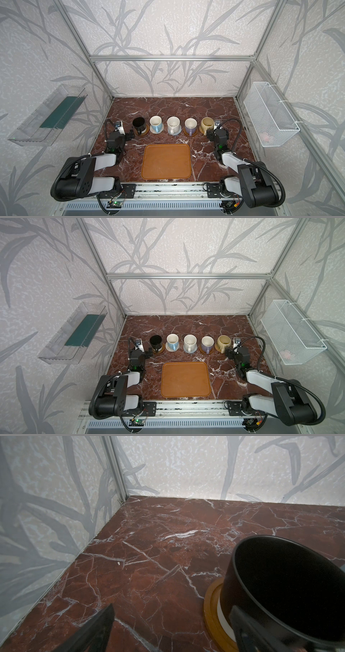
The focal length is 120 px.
Question: How far forward along the tool axis does the wooden coaster near (210, 604) sit relative to the gripper's fingertips?
[1] 0.061 m
[2] 0.101 m
[3] 0.166 m
Answer: [1] 0.061 m

Question: The wooden coaster near (210, 604) sideways from the fingers: how far?
[1] left by 0.059 m
[2] right by 0.059 m
Answer: [2] right by 0.059 m

